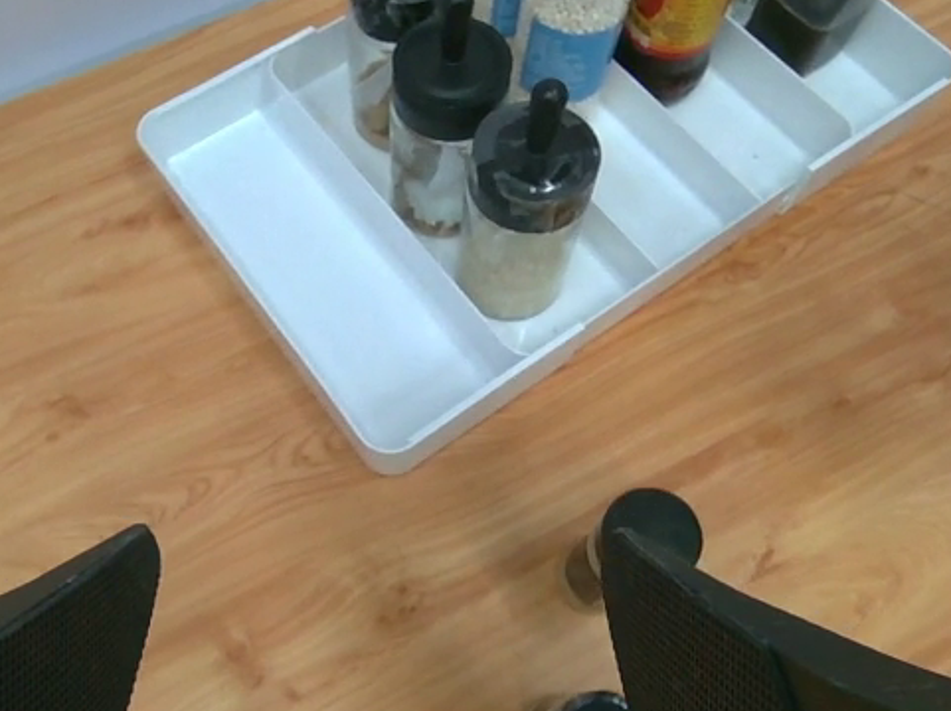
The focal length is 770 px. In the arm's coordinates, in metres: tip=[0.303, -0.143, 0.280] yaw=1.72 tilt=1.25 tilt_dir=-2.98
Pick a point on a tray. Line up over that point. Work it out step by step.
Tray: pixel (259, 153)
Where the gripper would land: (404, 680)
Gap right in the image: about -0.094 m
Gap up in the image: about 0.333 m
Image right, in the arm's axes = (cos(yaw), sin(yaw)) = (cos(1.72), sin(1.72)) = (-0.149, 0.989)
Image up, in the arm's axes = (-sin(yaw), cos(yaw)) = (-0.989, -0.149)
Move = gap right * image right + gap up * image up = -0.094 * (-0.149, 0.989) + 0.333 * (-0.989, -0.149) = (-0.315, -0.143) m
Target = tip + move = (0.303, -0.143) + (-0.315, -0.143) = (-0.012, -0.286) m
Distance to move = sqrt((-0.315)^2 + (-0.143)^2) = 0.346 m
Lined up before the move (within 0.02 m)? 0.346 >= 0.02, so no
